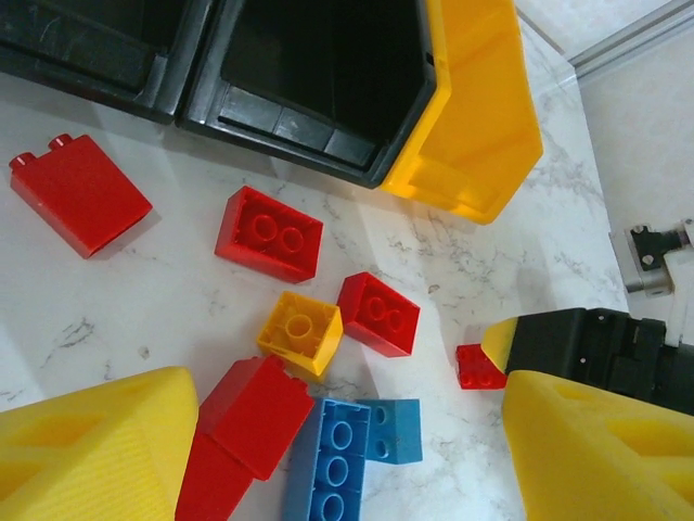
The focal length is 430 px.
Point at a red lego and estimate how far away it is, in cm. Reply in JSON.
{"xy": [73, 185], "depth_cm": 16.3}
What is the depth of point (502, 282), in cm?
37.8
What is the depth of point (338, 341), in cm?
22.4
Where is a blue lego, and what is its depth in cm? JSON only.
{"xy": [329, 449], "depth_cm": 20.5}
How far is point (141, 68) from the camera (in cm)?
16.6
